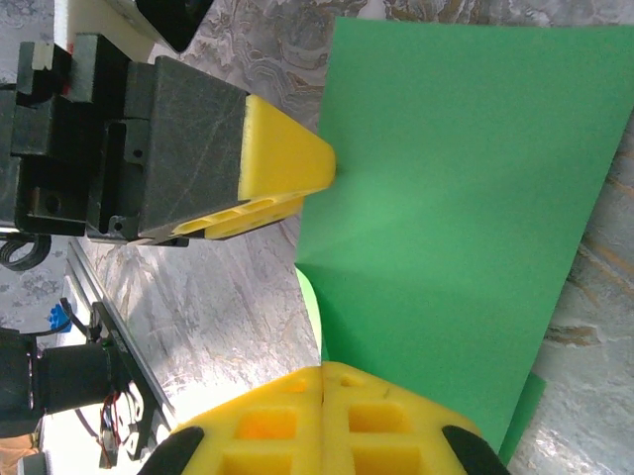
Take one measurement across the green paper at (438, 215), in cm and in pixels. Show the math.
Actual size ~ 9.8 cm
Edge pixels: (316, 194), (578, 241)
Size in pixels = sqrt((578 - 316)**2 + (241 - 194)**2) = 266 px
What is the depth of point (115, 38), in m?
0.156
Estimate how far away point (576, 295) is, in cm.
11.2
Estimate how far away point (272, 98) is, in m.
0.228
